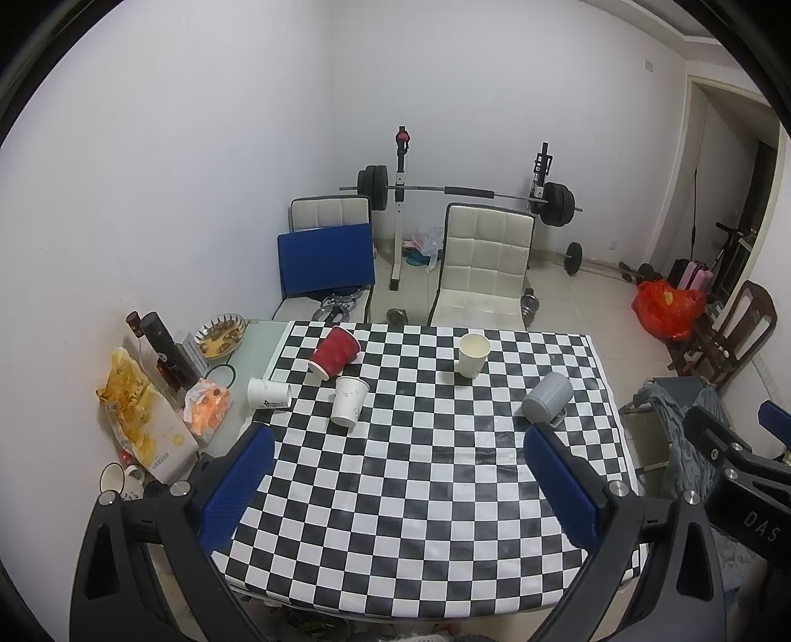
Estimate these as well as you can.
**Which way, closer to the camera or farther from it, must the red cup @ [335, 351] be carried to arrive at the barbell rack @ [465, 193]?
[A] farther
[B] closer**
[A]

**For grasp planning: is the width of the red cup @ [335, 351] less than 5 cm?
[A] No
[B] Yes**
[A]

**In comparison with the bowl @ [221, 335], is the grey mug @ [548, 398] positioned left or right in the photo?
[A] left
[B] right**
[B]

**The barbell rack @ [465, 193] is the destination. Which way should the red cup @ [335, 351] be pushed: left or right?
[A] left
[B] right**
[B]

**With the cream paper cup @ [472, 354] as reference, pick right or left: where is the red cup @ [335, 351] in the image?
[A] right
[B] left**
[B]

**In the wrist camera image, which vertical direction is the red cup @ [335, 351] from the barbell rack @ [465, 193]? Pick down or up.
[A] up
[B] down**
[B]

